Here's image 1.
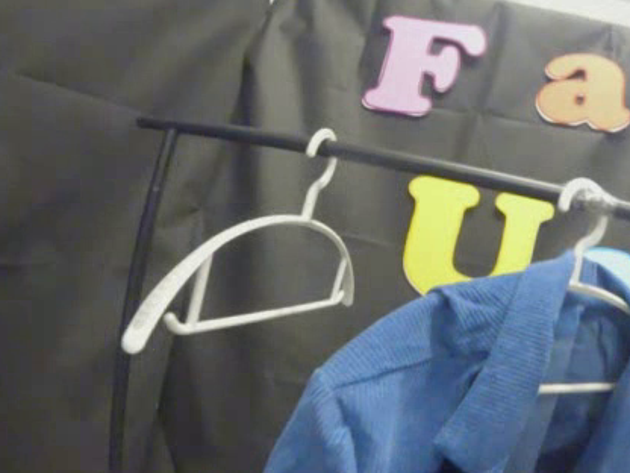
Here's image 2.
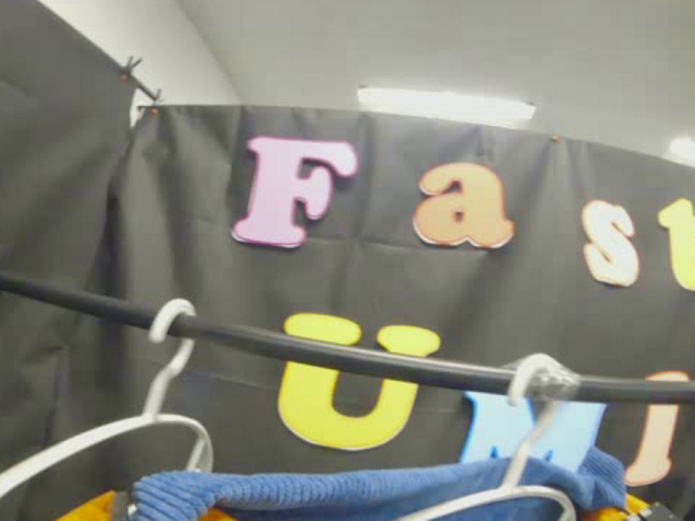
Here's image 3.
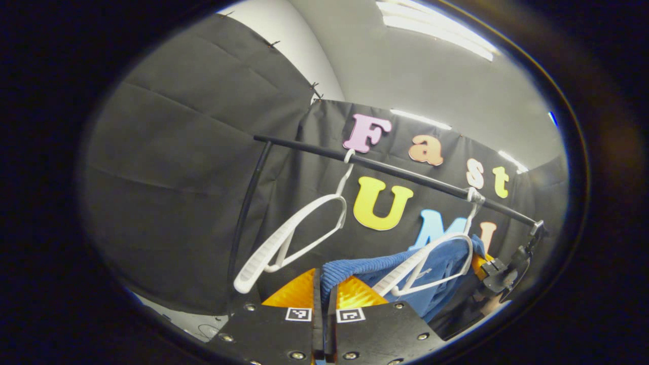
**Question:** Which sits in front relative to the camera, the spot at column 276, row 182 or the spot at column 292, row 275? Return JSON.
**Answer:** {"result": "spot at column 292, row 275"}

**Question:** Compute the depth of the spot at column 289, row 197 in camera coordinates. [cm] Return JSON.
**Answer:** {"result_cm": 98.6}

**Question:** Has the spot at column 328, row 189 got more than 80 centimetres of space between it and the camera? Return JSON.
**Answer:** {"result": true}

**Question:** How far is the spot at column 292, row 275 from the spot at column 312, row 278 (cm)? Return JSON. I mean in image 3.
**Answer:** {"result_cm": 91.5}

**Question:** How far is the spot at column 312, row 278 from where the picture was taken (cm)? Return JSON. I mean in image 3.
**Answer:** {"result_cm": 10.5}

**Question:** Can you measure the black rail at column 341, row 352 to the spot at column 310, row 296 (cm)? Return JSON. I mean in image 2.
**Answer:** {"result_cm": 74.9}

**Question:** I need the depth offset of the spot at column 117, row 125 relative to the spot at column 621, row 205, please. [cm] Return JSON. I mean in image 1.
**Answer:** {"result_cm": 64.2}

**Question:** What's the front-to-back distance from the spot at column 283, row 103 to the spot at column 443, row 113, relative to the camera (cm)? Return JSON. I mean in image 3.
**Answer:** {"result_cm": 94.8}

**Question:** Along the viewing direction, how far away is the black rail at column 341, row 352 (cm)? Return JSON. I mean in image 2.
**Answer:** {"result_cm": 29.6}

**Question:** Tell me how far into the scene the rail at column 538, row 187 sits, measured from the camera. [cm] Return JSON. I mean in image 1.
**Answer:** {"result_cm": 38.8}

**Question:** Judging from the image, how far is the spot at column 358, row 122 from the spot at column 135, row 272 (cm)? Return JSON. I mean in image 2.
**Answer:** {"result_cm": 73.4}

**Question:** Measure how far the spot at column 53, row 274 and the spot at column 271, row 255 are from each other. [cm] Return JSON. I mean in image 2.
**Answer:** {"result_cm": 51.9}

